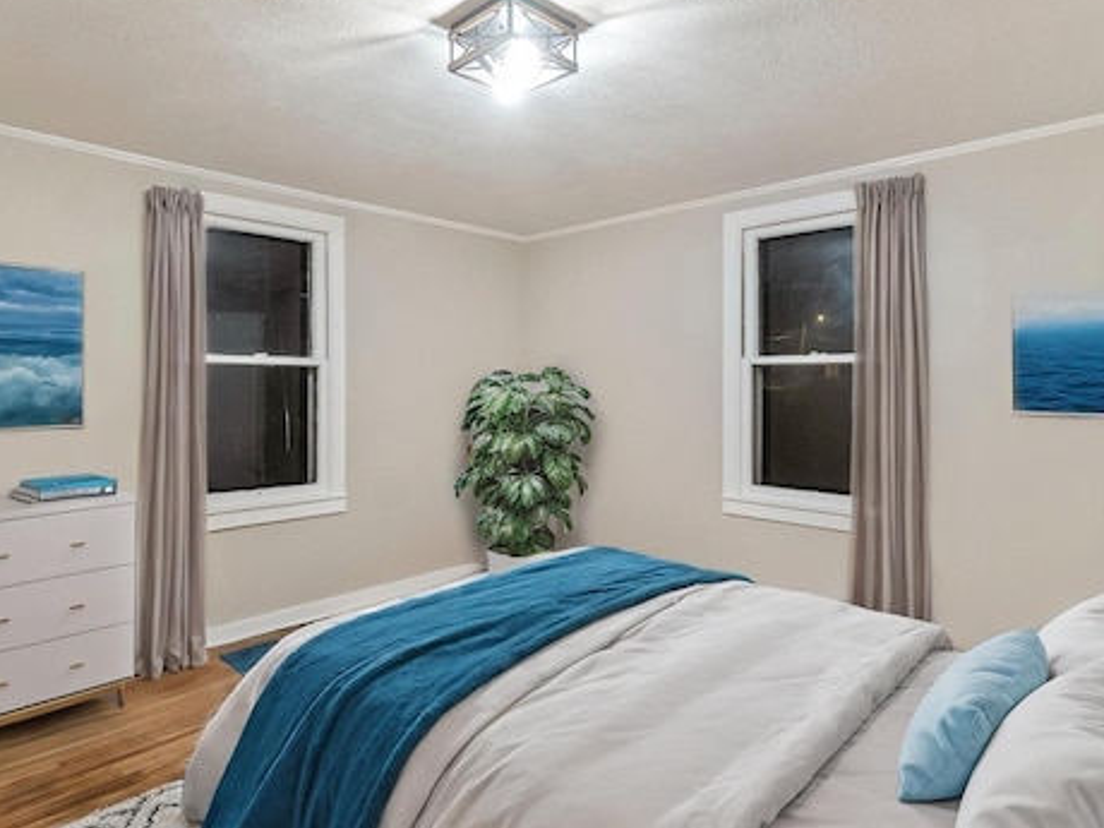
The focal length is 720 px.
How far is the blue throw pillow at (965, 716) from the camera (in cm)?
135.4
